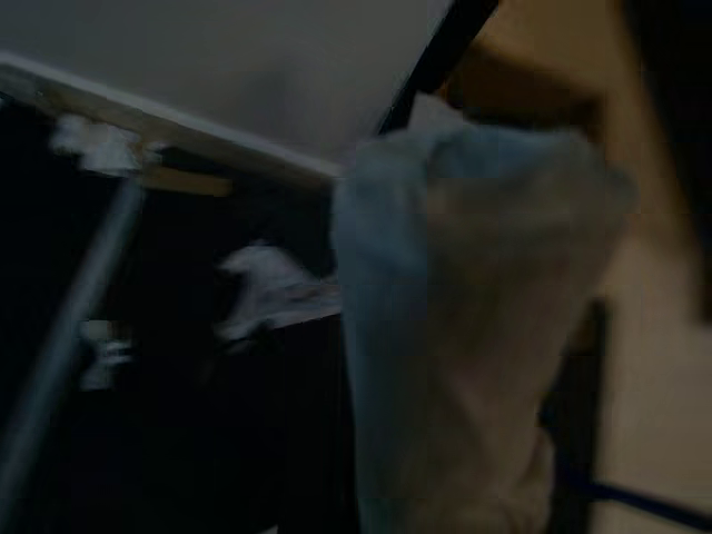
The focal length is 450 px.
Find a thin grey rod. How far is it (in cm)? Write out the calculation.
Pixel: (67, 335)
Edges: (45, 345), (76, 357)
Apparent size = √((76 − 45)² + (357 − 345)²) = 33 px
Actual size ≈ 4.2 cm
Depth = focal length × actual size / apparent size = 450 × 4.2 / 33 = 57.3 cm
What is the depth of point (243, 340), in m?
0.661
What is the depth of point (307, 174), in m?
0.684
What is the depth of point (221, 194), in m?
0.698
